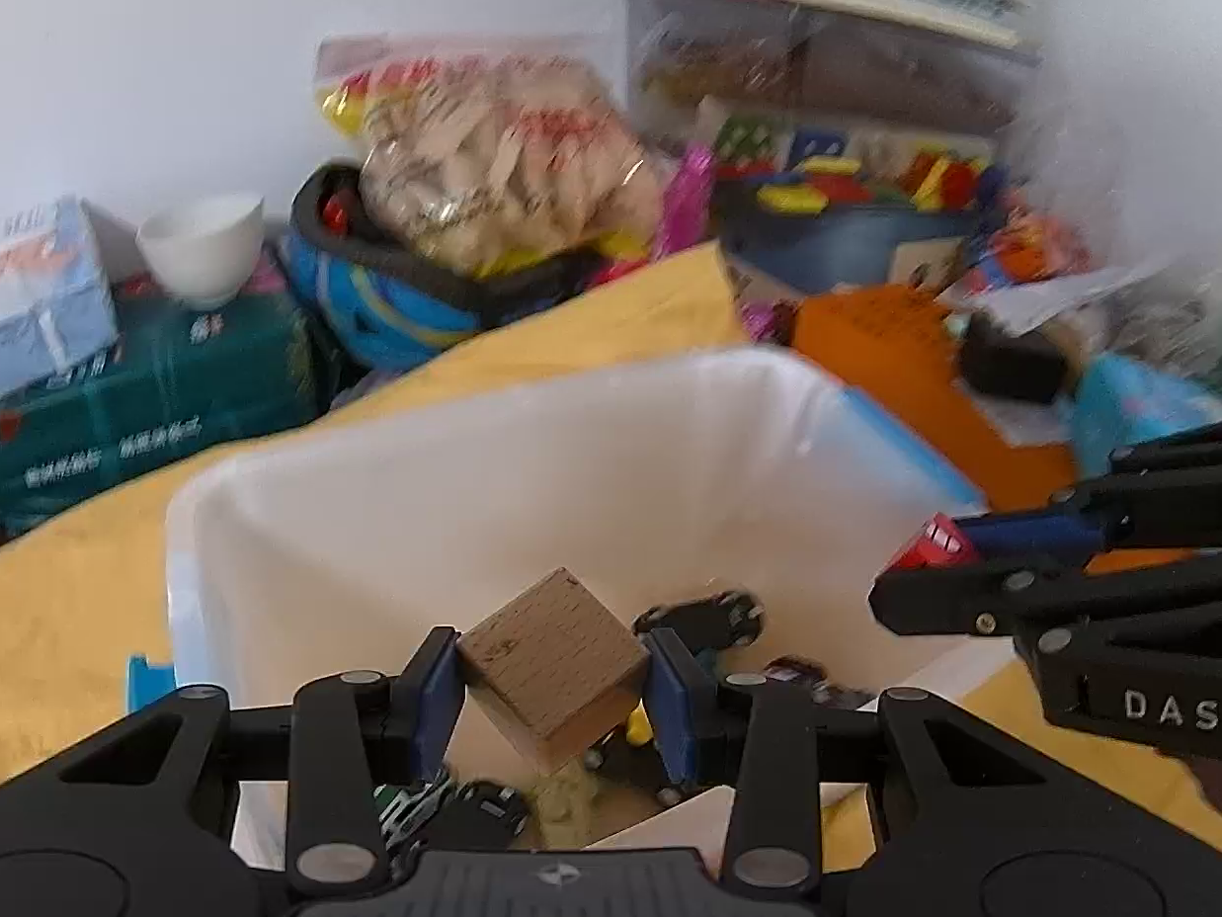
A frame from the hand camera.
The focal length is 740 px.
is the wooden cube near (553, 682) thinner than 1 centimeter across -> nope
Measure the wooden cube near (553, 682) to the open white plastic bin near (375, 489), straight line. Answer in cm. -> 15.8
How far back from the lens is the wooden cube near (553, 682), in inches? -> 5.4
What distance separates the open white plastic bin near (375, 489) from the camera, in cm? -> 27.5
